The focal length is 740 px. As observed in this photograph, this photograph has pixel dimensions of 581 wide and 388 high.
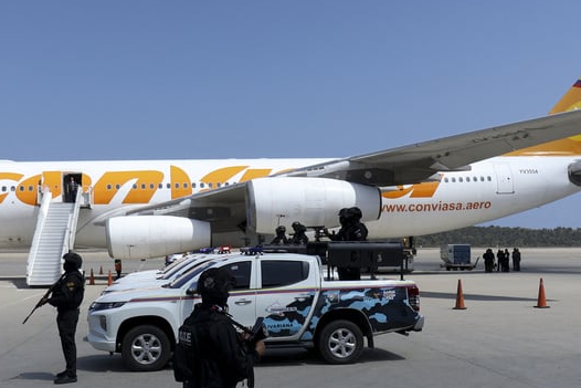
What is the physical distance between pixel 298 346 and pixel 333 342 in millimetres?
485

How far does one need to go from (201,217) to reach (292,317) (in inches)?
575

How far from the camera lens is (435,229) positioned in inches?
1125

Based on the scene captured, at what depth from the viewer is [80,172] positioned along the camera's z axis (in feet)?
87.8

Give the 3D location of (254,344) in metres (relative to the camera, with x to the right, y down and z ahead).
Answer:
(-0.25, 1.02, 5.01)

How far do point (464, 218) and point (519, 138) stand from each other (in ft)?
23.8

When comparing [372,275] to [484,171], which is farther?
[484,171]

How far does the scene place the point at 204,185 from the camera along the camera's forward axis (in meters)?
26.6

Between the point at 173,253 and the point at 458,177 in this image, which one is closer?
the point at 173,253

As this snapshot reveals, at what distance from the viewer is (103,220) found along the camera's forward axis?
25.9m

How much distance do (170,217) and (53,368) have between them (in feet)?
41.1

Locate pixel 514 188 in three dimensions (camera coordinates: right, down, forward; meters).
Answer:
(8.15, -0.19, 27.55)

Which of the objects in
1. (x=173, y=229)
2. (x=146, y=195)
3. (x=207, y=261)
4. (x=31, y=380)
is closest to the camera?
(x=31, y=380)

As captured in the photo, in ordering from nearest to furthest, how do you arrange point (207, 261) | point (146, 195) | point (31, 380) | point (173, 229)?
point (31, 380), point (207, 261), point (173, 229), point (146, 195)

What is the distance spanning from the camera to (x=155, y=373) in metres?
9.92

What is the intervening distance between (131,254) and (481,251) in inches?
2136

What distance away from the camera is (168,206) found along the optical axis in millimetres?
23921

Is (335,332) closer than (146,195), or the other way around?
(335,332)

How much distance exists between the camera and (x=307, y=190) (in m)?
20.2

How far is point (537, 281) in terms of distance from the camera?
2666 cm

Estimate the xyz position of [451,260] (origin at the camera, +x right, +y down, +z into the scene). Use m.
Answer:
(8.11, 3.37, 37.87)

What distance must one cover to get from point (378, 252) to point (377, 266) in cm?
22

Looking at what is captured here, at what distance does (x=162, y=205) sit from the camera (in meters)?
24.1
